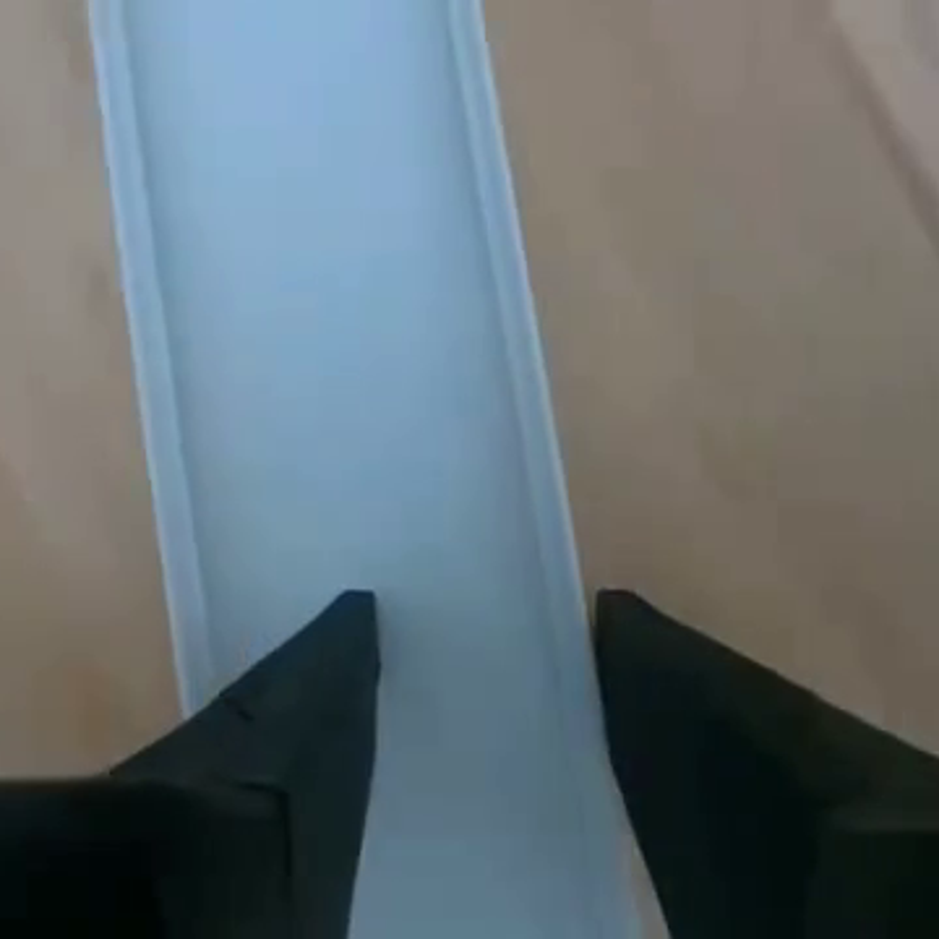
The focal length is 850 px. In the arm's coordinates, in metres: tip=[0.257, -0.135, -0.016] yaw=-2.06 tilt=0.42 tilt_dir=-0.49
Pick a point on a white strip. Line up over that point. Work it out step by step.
White strip: pixel (353, 447)
Where the gripper would land: (489, 615)
Gap right in the picture ≈ -0.017 m
Gap up in the picture ≈ 0.021 m
Picture right, in the arm's axes = (cos(yaw), sin(yaw)) = (cos(-2.06), sin(-2.06)) = (-0.470, -0.883)
Picture up, in the arm's axes = (-sin(yaw), cos(yaw)) = (0.883, -0.470)
Move = gap right × picture right + gap up × picture up = -0.017 × (-0.470, -0.883) + 0.021 × (0.883, -0.470) = (0.027, 0.005) m
Goal = tip + move = (0.257, -0.135) + (0.027, 0.005) = (0.284, -0.130) m
Distance to move = √(0.027² + 0.005²) = 0.027 m
Lined up before the move (within 0.02 m)? 0.027 ≥ 0.02, so no
